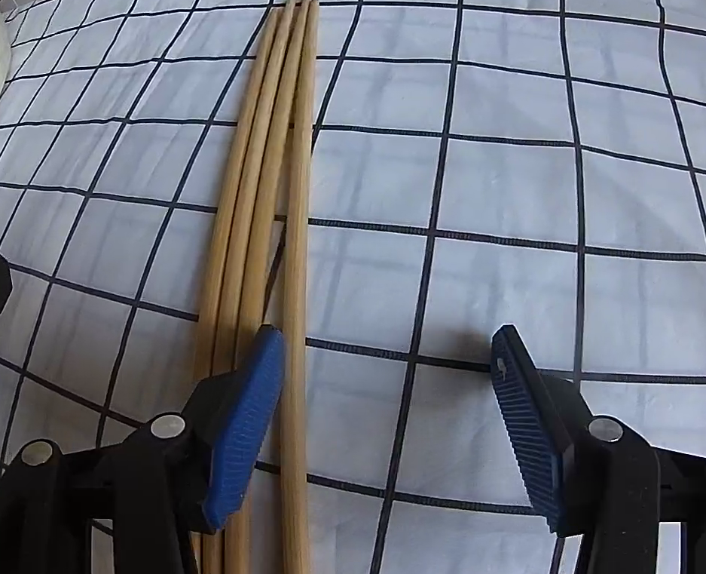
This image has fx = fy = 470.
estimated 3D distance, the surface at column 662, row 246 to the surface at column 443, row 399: 0.09 metres
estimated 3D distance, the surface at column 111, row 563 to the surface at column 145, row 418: 0.05 metres
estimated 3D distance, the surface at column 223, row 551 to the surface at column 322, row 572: 0.03 metres
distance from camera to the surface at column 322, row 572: 0.11 metres
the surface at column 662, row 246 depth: 0.12 metres
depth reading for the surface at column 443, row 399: 0.12 metres
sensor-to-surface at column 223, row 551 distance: 0.11 metres
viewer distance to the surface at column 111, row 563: 0.12 metres
